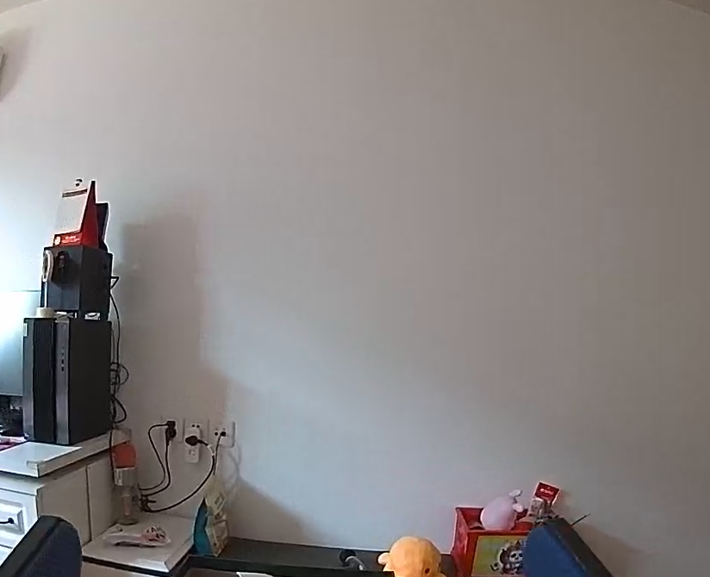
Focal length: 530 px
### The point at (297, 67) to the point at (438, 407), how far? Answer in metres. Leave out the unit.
1.2

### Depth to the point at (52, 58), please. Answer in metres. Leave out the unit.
1.8

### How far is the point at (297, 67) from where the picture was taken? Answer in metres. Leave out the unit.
1.8

